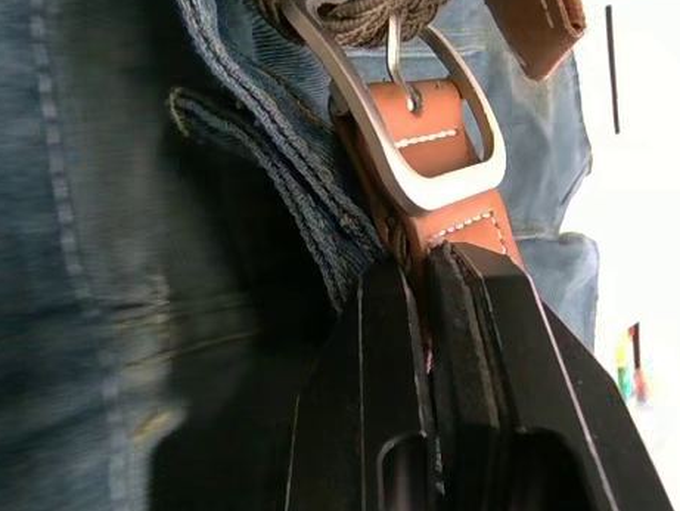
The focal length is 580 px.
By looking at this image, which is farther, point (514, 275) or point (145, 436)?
point (145, 436)

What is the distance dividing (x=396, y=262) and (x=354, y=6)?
0.04 m

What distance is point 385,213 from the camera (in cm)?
9.5

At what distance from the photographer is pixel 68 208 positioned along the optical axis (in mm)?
107

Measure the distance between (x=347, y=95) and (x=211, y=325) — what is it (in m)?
0.06

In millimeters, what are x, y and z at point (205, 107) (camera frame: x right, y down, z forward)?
(-25, -27, 110)

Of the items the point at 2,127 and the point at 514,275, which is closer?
the point at 514,275

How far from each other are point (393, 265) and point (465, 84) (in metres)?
0.04

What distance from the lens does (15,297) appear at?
0.10 m

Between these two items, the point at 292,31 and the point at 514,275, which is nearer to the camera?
the point at 514,275

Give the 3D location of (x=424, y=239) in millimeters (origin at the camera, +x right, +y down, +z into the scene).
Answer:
(13, -2, 92)

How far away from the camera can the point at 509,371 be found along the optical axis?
0.06 m

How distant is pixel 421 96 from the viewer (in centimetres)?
10.6

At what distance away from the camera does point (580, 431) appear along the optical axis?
5.6 cm

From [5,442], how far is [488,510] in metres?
0.08

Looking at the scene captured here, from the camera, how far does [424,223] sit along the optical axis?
0.09 metres

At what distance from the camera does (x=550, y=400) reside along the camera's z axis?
0.192 ft

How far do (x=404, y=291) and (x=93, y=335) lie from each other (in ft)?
0.20

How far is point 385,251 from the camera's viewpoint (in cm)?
9.6

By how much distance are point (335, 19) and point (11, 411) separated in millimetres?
84

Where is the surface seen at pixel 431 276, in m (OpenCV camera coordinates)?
(0.013, 0.003, 0.084)
